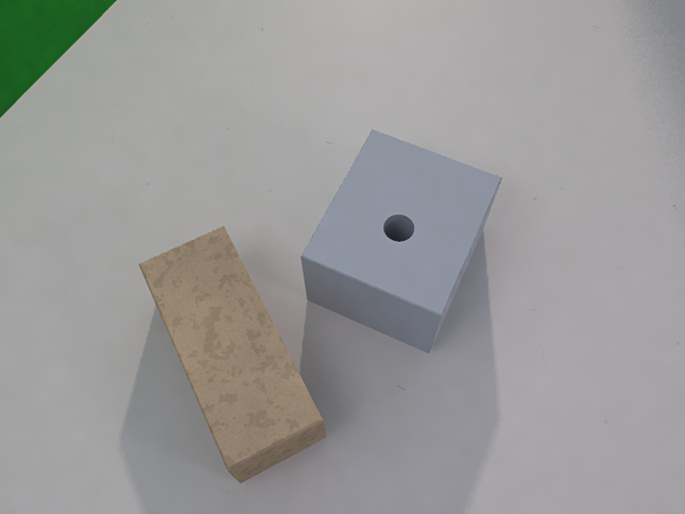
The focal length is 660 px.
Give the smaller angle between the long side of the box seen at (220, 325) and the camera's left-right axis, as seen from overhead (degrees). approx. 62°
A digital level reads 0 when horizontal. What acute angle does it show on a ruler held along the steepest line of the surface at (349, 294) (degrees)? approx. 90°
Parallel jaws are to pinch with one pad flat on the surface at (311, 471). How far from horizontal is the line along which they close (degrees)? approx. 90°
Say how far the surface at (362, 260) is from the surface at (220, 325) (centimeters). approx. 6 cm
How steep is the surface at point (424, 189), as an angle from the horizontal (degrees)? approx. 0°
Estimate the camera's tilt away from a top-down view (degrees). approx. 27°
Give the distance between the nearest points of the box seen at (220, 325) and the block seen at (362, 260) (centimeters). approx. 2 cm
